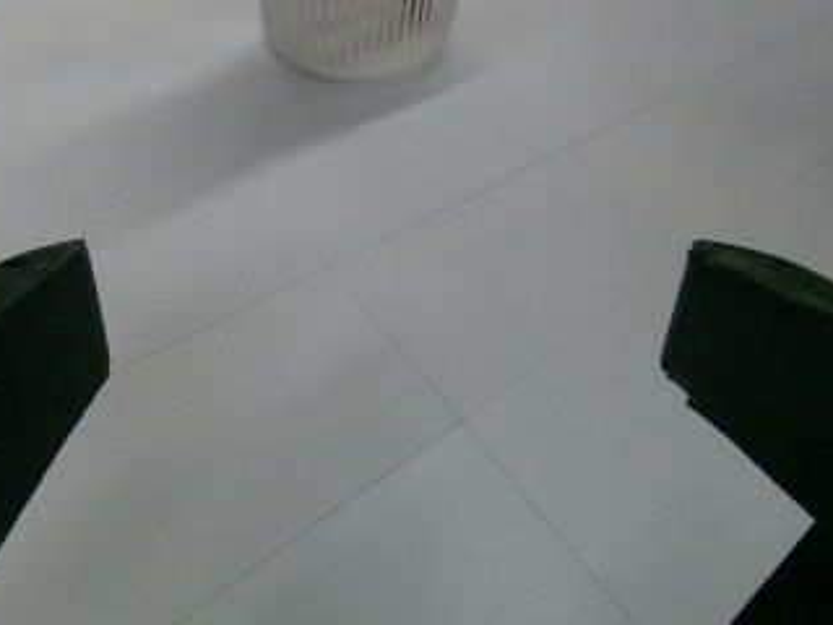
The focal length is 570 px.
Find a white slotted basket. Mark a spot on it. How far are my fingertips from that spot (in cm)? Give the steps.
Where the fingertips would meet: at (374, 288), depth ≈ 10.8 cm
White slotted basket: at (350, 40), depth ≈ 32.2 cm
Ahead = object depth − fingertip depth = 32.2 − 10.8 = 21.4 cm
Right of the fingertips ≈ -0.4 cm
Down from the fingertips ≈ -15.1 cm
Distance = √(ahead² + right² + down²) = √(21.4² + (-0.4)² + (-15.1)²) = 26.2 cm
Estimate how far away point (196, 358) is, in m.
0.233
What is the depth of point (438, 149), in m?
0.321
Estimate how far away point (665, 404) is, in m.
0.240
